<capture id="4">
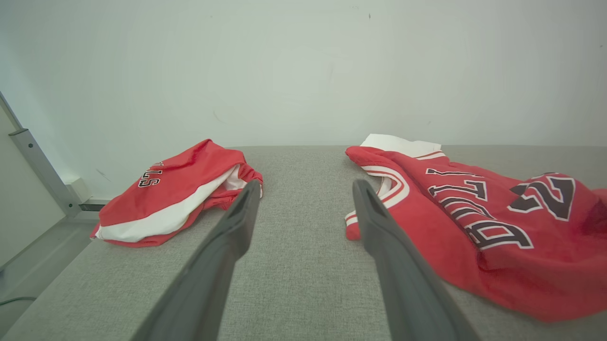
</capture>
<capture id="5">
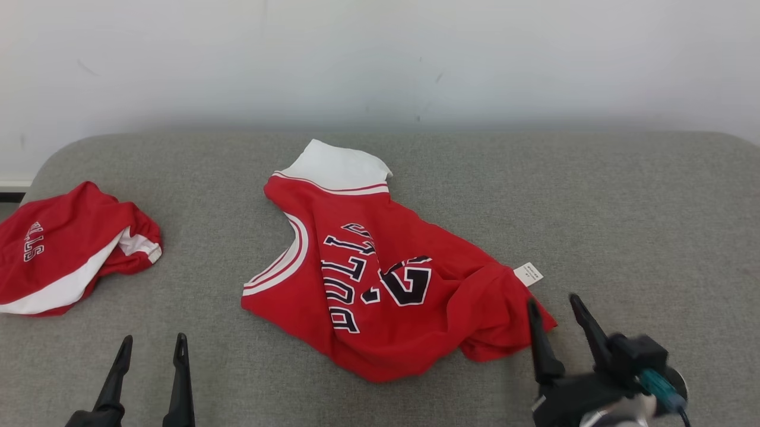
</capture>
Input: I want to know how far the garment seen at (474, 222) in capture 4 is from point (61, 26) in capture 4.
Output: 0.987 m.
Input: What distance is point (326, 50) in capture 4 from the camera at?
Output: 0.549 m.
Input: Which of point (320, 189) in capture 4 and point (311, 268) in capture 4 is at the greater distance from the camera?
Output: Point (320, 189) in capture 4.
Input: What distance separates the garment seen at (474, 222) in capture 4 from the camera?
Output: 0.209 m.
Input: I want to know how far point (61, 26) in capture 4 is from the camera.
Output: 0.552 m.
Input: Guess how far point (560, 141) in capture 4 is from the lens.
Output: 0.609 m.
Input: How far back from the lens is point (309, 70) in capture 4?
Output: 0.574 m.
